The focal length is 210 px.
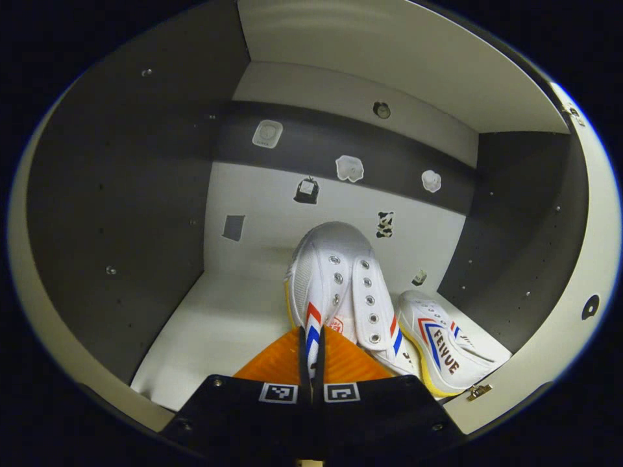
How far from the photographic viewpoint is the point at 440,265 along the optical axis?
39.3 cm

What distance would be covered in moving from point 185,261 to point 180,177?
12.2 centimetres

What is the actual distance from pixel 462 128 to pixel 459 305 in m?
0.416

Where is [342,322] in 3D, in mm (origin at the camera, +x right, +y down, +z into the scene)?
(25, 80, 149)

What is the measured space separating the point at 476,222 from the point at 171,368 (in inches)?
21.43

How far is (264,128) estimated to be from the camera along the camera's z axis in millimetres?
265

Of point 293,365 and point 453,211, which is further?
point 453,211

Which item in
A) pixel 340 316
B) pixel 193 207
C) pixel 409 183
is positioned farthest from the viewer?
pixel 409 183

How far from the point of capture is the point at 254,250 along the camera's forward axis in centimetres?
32.9

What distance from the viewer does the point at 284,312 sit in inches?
10.64

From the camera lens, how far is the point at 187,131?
0.504 feet

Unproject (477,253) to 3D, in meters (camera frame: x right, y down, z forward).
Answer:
(0.330, 0.045, 0.315)

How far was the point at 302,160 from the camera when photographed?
0.290 meters

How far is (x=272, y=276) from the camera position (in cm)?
34.9

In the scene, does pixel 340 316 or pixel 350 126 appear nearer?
pixel 340 316

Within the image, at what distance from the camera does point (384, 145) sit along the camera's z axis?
11.45 inches

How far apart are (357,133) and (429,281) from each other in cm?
37.5

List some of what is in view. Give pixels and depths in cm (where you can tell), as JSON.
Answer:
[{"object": "white shoe", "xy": [329, 272]}, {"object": "back wall", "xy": [400, 163], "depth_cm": 30.3}]
